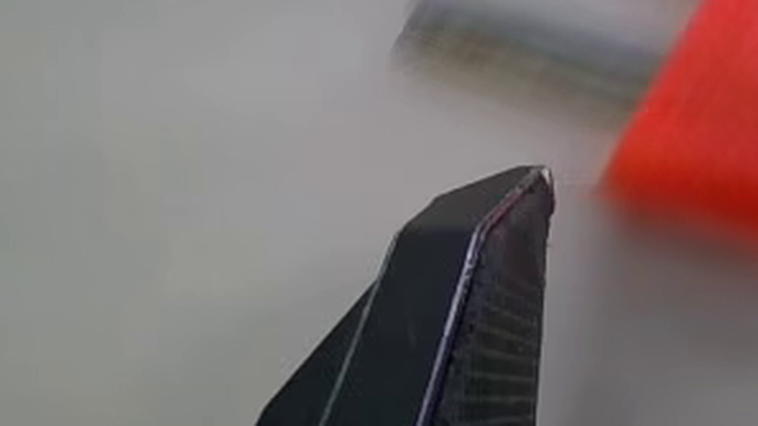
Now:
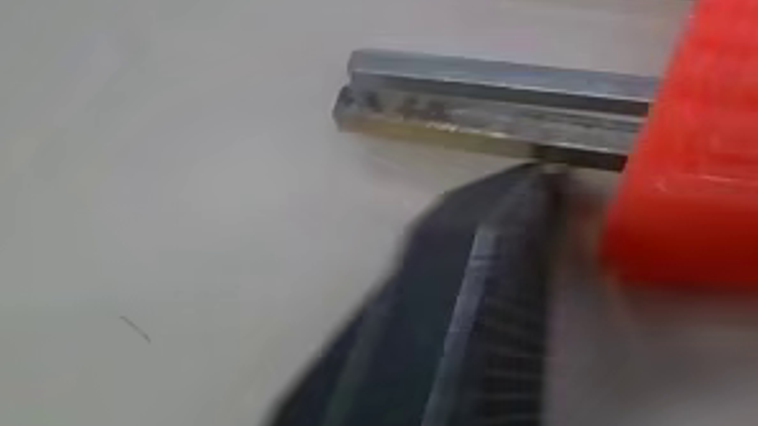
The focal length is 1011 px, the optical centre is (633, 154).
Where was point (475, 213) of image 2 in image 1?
on the gripper
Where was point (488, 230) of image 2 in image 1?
on the gripper
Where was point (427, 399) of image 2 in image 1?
on the gripper
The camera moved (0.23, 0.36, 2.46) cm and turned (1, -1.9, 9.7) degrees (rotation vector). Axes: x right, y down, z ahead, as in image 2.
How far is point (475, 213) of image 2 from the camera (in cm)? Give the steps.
In image 1: it moves with the camera, so can't triangulate
Depth by eye ≈ 8.8 cm
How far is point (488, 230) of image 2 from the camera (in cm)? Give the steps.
In image 1: it moves with the camera, so can't triangulate
Depth by eye ≈ 8.3 cm
